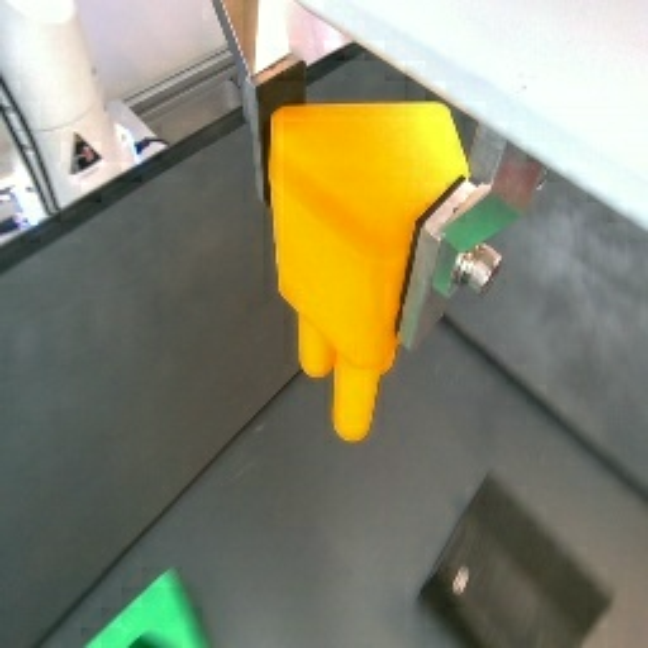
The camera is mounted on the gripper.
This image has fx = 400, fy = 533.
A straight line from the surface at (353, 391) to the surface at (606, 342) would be 384 millimeters long.
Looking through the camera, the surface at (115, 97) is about 768 millimeters away.
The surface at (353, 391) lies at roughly 170 millimeters from the camera.
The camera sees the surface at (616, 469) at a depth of 418 millimeters.
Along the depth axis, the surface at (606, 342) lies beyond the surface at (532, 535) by 61 millimeters.
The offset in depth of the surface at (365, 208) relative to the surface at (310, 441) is -304 millimeters.
